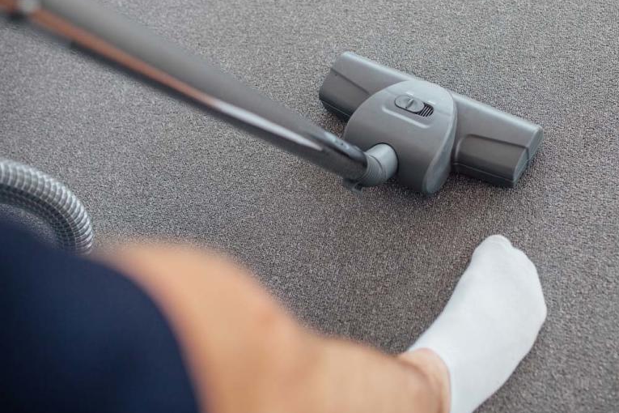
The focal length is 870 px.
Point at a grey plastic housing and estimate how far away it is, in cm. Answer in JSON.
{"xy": [413, 142], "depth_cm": 100.2}
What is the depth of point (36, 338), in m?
0.64
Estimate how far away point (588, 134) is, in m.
1.07
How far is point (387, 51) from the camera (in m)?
1.17
